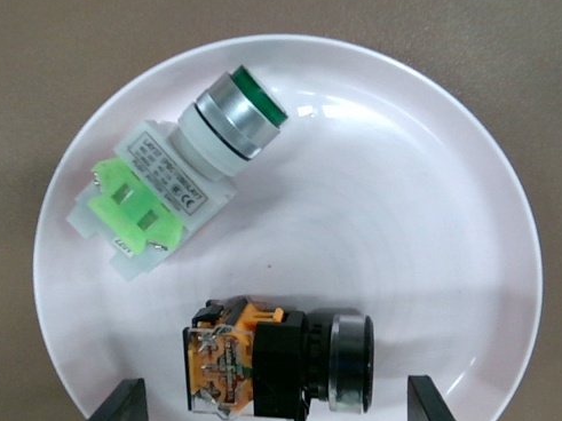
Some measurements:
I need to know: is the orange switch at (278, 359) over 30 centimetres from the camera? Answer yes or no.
no
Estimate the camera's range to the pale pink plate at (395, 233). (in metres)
0.169
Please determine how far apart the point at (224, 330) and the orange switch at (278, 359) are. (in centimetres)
2.2
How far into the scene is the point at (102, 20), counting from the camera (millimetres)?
169
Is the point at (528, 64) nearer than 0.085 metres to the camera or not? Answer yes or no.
no
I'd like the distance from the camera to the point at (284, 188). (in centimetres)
17.0
